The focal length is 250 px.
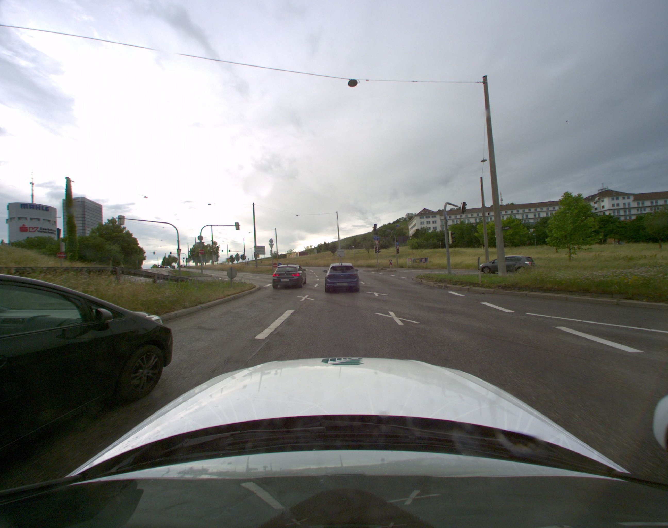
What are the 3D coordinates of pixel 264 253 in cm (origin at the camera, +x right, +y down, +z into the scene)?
(-1322, -152, 4453)

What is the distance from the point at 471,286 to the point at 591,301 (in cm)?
411

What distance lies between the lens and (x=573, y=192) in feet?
88.1

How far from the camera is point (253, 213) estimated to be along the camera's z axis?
43.9 metres

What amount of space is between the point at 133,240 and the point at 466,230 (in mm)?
89718

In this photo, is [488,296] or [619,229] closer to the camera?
[488,296]

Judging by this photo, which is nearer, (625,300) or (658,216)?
(625,300)

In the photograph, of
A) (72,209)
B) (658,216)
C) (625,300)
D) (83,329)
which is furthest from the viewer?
(658,216)

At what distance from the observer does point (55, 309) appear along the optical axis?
2212 millimetres

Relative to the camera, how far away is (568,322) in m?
5.94

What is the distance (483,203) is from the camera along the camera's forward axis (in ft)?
97.2

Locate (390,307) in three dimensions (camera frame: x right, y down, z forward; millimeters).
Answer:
(1698, 1484, 8280)

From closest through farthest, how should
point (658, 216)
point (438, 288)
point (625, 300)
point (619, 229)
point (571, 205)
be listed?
point (625, 300), point (438, 288), point (571, 205), point (658, 216), point (619, 229)

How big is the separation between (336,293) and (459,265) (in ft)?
84.5

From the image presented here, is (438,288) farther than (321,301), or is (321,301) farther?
(438,288)

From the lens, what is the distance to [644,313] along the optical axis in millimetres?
6731

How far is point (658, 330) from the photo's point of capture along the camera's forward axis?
207 inches

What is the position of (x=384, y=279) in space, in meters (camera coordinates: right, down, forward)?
(3.38, 1.28, 18.55)

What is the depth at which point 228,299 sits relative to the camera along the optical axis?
10476 millimetres

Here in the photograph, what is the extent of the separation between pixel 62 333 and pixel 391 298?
9333 millimetres

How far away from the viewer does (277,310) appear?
330 inches

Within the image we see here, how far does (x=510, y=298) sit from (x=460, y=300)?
181 centimetres

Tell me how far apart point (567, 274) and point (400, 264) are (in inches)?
1190
